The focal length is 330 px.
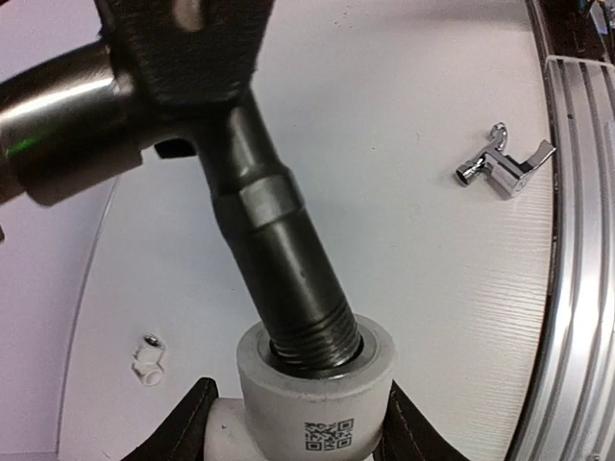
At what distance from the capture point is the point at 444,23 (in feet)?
1.200

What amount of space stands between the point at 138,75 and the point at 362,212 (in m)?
0.306

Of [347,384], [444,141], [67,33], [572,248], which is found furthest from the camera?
[67,33]

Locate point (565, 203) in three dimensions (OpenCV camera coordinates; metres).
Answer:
(0.251, -0.021, 0.238)

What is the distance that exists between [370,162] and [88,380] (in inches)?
23.29

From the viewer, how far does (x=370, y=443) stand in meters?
0.069

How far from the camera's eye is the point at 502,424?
211mm

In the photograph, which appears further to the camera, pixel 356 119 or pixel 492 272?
pixel 356 119

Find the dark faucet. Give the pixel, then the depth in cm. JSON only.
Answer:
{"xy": [281, 274], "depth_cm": 6.7}

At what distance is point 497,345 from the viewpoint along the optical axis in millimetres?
238

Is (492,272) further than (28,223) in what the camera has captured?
No

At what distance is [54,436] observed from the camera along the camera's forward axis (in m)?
0.499

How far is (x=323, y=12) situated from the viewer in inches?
18.93

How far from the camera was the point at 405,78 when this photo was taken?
0.366 metres

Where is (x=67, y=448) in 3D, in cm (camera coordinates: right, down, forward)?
(-47.9, 46.2, 45.0)

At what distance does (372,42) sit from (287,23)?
192mm

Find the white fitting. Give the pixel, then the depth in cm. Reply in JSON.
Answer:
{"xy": [317, 384], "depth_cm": 6.5}

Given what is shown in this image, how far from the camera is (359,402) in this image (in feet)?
0.212
